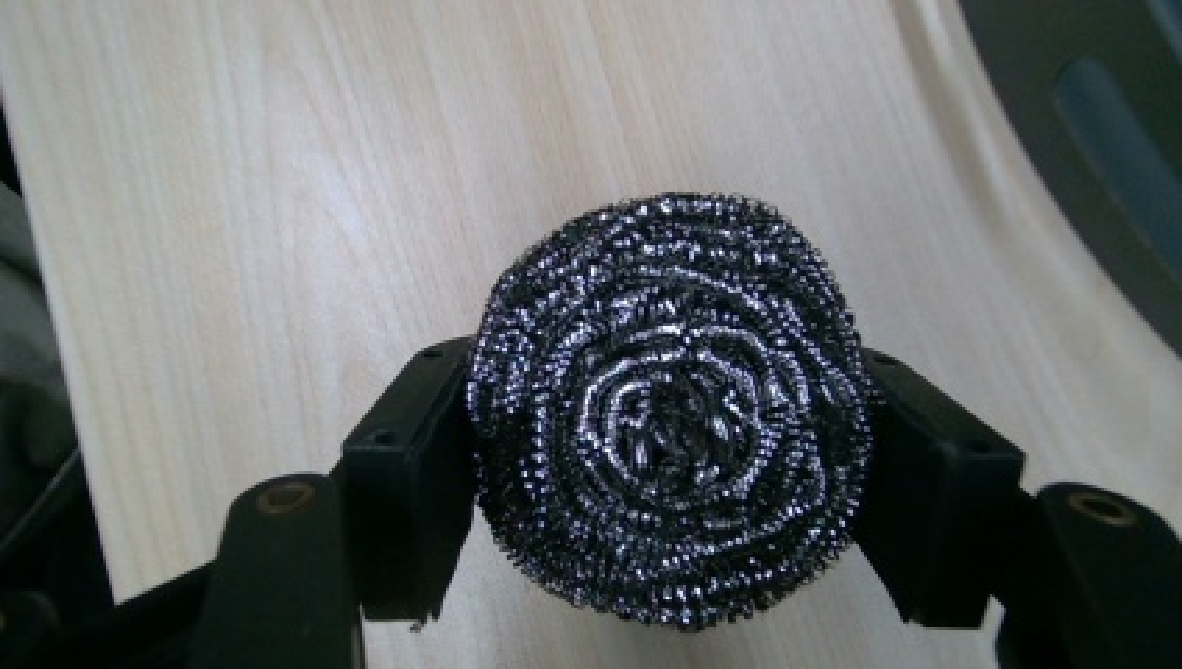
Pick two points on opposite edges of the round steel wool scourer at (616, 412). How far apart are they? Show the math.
Real size ≈ 4.5 cm
Edges: (472, 412), (868, 412)
Size in pixels = 868 - 472 = 396 px
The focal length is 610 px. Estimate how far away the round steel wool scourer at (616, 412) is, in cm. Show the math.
Distance from the camera = focal length × real size / size in pixels = 610 × 4.5 / 396 = 6.9 cm
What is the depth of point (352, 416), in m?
0.14
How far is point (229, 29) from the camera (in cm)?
15.3
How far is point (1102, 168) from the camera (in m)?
0.13
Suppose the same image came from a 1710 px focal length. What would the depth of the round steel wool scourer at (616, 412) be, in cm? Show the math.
Distance from the camera = focal length × real size / size in pixels = 1710 × 4.5 / 396 = 19.4 cm
